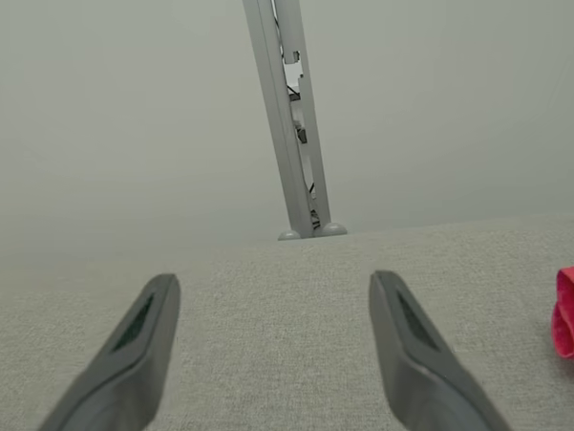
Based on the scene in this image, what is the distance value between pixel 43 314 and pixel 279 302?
20.6 centimetres

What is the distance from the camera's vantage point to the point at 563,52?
60.5 cm

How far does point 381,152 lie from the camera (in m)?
0.688

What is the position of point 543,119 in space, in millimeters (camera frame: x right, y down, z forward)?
(340, -126, 642)

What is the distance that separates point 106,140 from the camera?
0.707 meters

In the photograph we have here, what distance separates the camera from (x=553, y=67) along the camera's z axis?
2.013 ft

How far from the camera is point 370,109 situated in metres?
0.664

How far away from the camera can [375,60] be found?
637 millimetres

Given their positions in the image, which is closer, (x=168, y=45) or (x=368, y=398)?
(x=368, y=398)

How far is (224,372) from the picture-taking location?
27.3 centimetres

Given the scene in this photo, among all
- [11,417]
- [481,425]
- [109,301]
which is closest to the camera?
[481,425]

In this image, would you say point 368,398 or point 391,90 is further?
point 391,90

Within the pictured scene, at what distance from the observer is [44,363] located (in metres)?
0.312

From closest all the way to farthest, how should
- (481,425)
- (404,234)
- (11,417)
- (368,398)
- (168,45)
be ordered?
(481,425)
(368,398)
(11,417)
(404,234)
(168,45)

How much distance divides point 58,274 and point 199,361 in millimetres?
261

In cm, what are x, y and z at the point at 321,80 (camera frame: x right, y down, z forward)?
(4.6, -18.3, 65.6)

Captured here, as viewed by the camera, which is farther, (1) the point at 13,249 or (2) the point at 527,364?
(1) the point at 13,249

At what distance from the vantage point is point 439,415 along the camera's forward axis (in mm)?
71

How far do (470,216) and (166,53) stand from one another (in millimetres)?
495

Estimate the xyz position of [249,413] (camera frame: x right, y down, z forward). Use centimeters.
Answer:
(-2.0, 10.4, 24.0)

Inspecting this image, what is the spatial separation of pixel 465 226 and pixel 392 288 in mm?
345

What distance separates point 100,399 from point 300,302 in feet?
0.877

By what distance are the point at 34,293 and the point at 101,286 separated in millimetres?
72
